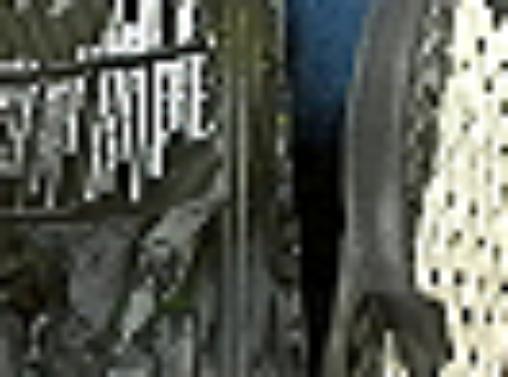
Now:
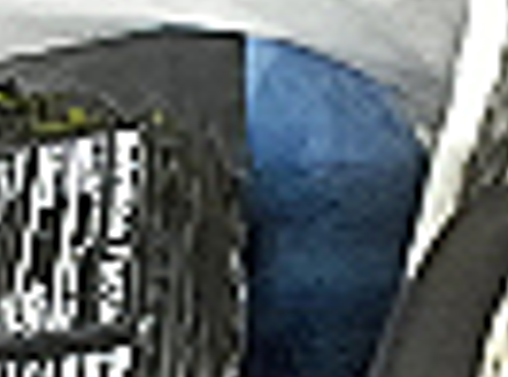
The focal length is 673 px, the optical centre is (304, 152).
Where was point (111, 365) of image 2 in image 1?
[192, 64]
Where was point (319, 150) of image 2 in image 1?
out of view
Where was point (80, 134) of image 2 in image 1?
out of view
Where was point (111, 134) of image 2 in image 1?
out of view
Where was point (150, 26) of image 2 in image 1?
out of view
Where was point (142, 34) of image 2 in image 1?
out of view
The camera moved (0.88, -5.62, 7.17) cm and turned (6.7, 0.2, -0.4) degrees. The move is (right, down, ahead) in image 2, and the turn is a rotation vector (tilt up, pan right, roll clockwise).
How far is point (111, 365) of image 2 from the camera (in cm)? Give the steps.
In image 1: (192, 64)
Lens distortion: small
Without the rotation = (192, 64) rotated by (-6.7, -0.2, 0.4) degrees = (191, 142)
Shift in y = 142 - 365 = -223 px
Pixels from centre = 142 - 152 = -10 px
Depth = (focal length * move down - pixels from centre * move ahead) / shift = (673 * (-5.62) - (-10) * 7.17) / (-223) = (-3782.26 - (-71.7)) / (-223) = -3710.56 / (-223) = 16.6 cm
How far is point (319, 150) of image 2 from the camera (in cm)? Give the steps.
In image 1: out of view, so can't triangulate
Depth: about 22.3 cm
